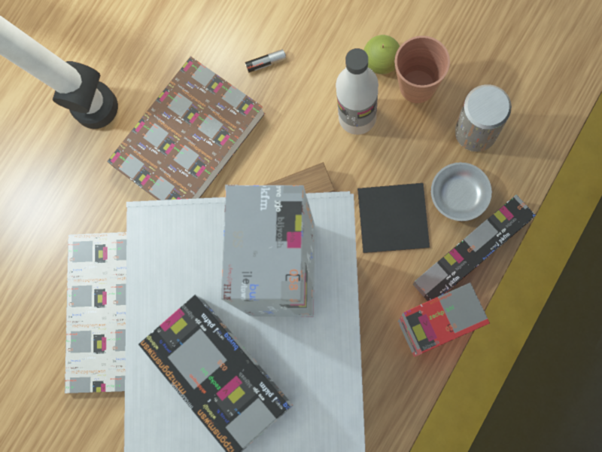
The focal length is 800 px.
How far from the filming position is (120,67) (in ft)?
4.303

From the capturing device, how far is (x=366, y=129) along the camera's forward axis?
1.246m

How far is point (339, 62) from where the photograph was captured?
1.285m

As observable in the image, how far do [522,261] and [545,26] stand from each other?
91.0 centimetres

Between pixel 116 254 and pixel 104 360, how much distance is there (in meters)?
0.162

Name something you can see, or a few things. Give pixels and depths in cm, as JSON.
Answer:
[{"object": "battery", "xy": [266, 60], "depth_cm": 127.6}, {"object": "tile", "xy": [393, 218], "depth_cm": 122.7}, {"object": "box", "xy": [474, 248], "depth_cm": 117.3}, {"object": "book", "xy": [186, 135], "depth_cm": 124.5}]

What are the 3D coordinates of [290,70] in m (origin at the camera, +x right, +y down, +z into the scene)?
(-0.018, -0.251, 1.289)

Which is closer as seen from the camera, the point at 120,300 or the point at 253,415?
the point at 253,415

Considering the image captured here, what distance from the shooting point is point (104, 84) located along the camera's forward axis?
1.273 metres

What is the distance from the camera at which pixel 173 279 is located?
0.805m

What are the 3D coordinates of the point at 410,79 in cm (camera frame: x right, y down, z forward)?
(17.4, -23.2, 126.7)

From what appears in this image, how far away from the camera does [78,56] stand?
1.321 m

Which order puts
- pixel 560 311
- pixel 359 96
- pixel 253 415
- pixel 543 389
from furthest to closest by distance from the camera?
pixel 560 311, pixel 543 389, pixel 359 96, pixel 253 415

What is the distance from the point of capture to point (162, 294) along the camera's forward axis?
2.633 ft

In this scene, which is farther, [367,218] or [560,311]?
[560,311]

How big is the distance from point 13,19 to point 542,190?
35.87 inches

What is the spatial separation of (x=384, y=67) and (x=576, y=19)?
1.059 ft

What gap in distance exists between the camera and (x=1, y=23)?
1.028 metres
